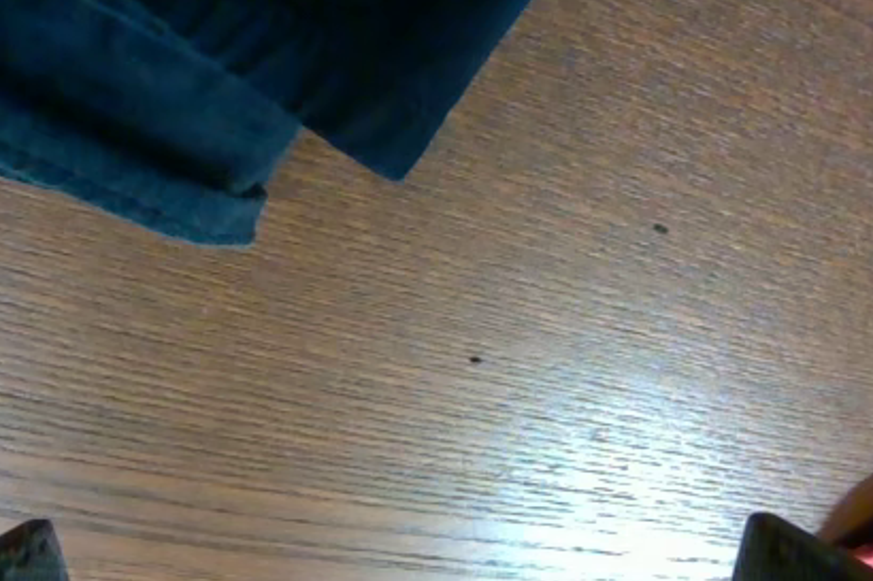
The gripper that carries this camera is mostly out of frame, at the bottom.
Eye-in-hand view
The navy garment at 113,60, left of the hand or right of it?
left
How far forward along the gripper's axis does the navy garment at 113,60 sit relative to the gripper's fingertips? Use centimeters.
3.5 centimeters
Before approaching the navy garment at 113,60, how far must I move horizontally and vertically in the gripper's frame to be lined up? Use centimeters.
4.2 centimeters to the left / 6.1 centimeters up
